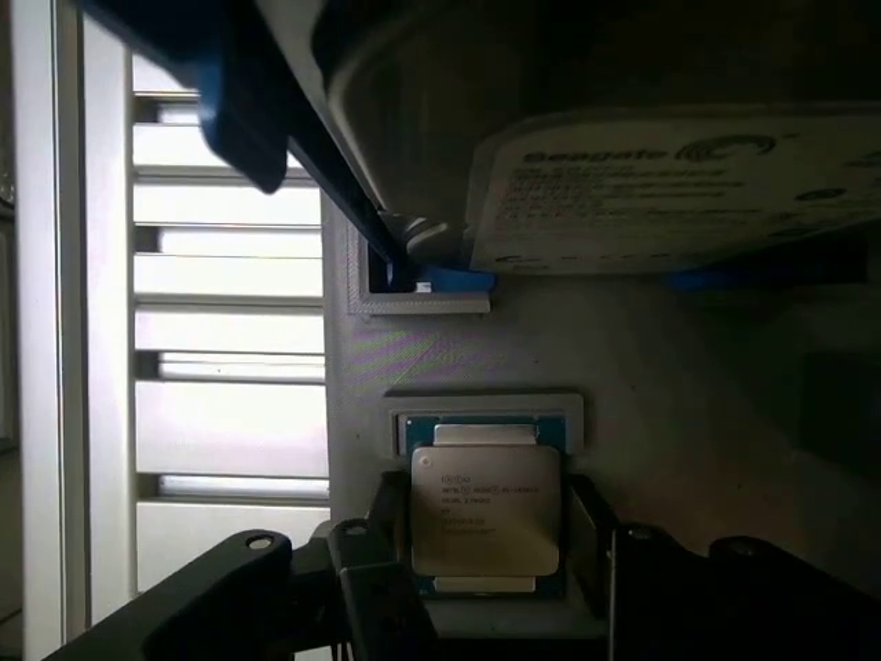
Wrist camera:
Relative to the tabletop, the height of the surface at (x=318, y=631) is 70 millimeters.
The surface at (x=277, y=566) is 75 millimeters above the tabletop.
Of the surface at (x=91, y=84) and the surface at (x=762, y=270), the surface at (x=91, y=84) is lower.
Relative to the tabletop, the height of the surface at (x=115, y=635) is 99 millimeters.
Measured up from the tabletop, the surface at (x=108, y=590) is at 0 millimeters.
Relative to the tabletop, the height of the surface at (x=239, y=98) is 129 millimeters.
